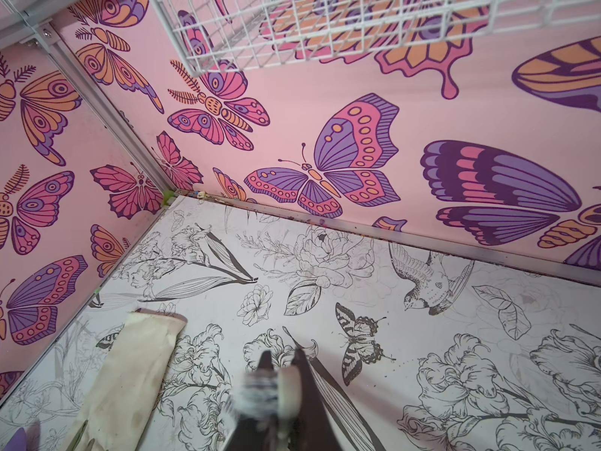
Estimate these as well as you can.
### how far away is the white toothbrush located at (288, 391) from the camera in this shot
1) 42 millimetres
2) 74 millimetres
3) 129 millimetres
2)

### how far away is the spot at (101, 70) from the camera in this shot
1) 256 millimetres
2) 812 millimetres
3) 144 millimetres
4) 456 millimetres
4)

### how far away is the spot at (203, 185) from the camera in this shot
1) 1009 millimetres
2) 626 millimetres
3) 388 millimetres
2)

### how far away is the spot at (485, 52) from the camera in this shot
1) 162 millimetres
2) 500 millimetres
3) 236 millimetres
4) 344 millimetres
3)

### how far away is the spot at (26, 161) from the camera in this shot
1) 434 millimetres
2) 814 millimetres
1)

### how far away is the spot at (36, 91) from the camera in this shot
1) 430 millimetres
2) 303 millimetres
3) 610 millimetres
1)

